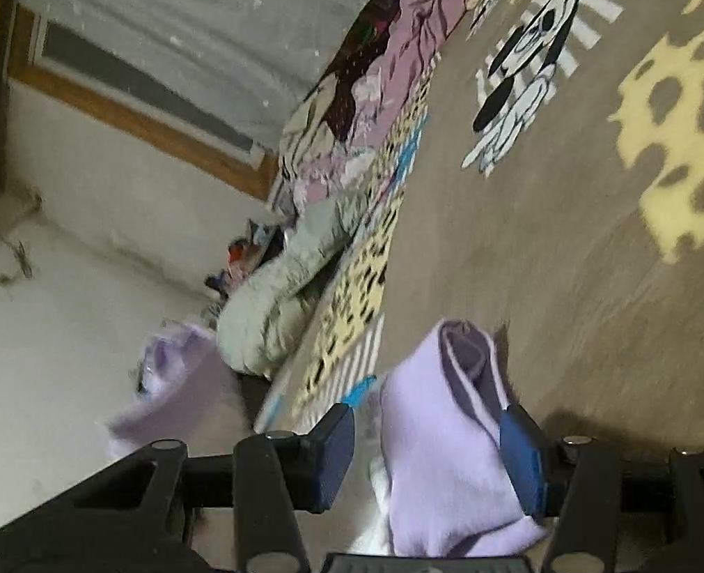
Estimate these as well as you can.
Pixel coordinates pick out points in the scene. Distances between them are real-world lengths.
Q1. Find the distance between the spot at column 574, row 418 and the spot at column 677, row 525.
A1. 9.5 centimetres.

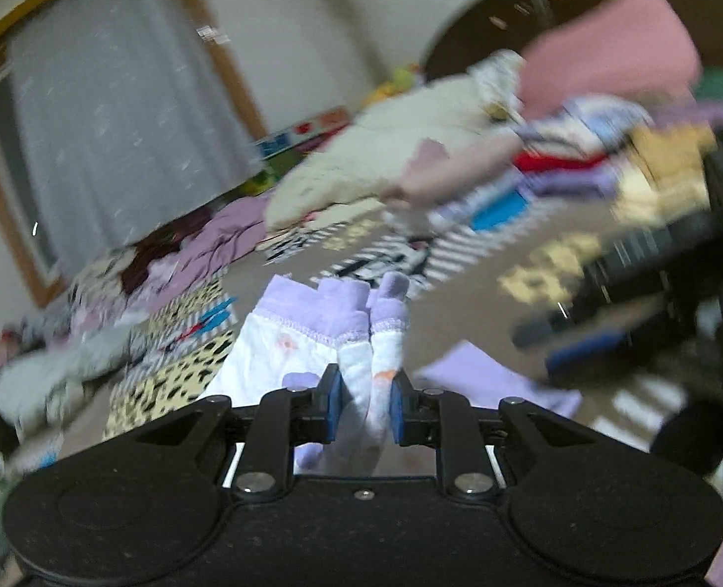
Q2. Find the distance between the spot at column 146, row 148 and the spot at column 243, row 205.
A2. 60.6 centimetres.

